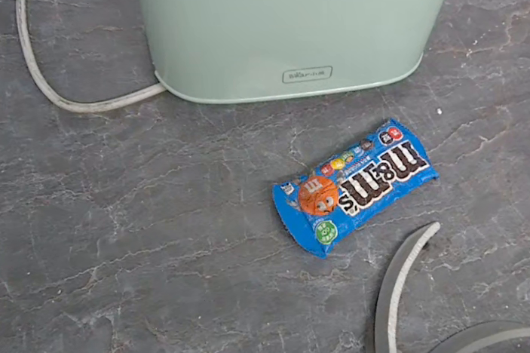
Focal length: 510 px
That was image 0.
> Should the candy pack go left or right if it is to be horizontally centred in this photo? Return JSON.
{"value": "left"}
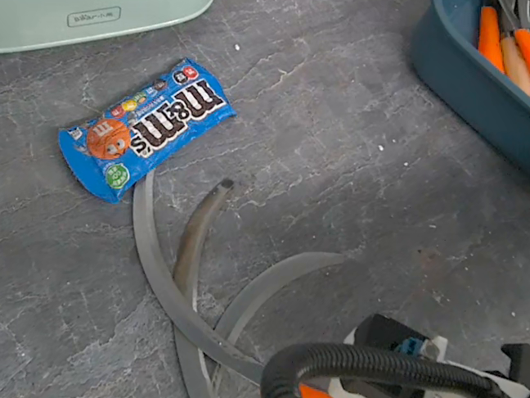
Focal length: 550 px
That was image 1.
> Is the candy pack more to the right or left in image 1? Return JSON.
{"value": "left"}
